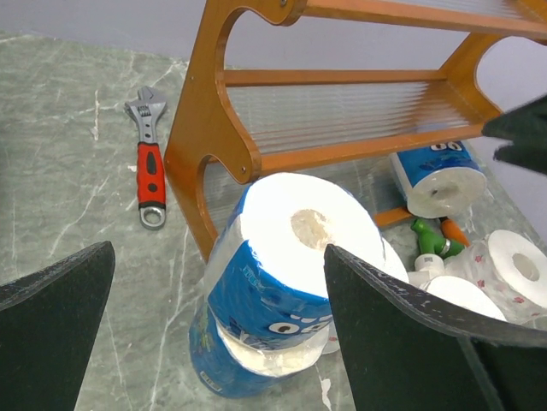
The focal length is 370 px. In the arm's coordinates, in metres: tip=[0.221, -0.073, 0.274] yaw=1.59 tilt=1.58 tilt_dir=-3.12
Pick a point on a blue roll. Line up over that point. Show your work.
Blue roll: pixel (297, 214)
Going straight down, the gripper lands at: (132, 395)
Gap right in the picture ≈ 0.075 m
Gap up in the picture ≈ 0.081 m
Picture right, in the arm's axes = (cos(yaw), sin(yaw)) = (cos(1.59), sin(1.59)) = (-0.019, 1.000)
Picture up, in the arm's axes = (-sin(yaw), cos(yaw)) = (-1.000, -0.019)
Move = gap right · picture right + gap up · picture up = 0.075 · (-0.019, 1.000) + 0.081 · (-1.000, -0.019) = (-0.082, 0.073) m
Goal = tip + move = (0.221, -0.073) + (-0.082, 0.073) = (0.139, 0.000) m
Distance to move = √((-0.082)² + 0.073²) = 0.110 m
Lined up already (within 0.02 m)? 0.110 ≥ 0.02, so no
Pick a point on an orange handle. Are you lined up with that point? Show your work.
Orange handle: pixel (151, 175)
Going straight down, the gripper lands at: (132, 395)
Gap right in the picture ≈ -0.023 m (measured in the arm's xy plane; from this camera angle, the point appears right of the landing spot)
Gap up in the picture ≈ 0.255 m
Picture right, in the arm's axes = (cos(yaw), sin(yaw)) = (cos(1.59), sin(1.59)) = (-0.019, 1.000)
Picture up, in the arm's axes = (-sin(yaw), cos(yaw)) = (-1.000, -0.019)
Move = gap right · picture right + gap up · picture up = -0.023 · (-0.019, 1.000) + 0.255 · (-1.000, -0.019) = (-0.255, -0.028) m
Goal = tip + move = (0.221, -0.073) + (-0.255, -0.028) = (-0.034, -0.101) m
Distance to move = √((-0.255)² + (-0.028)²) = 0.257 m
Lined up (within 0.02 m)? 0.257 ≥ 0.02, so no
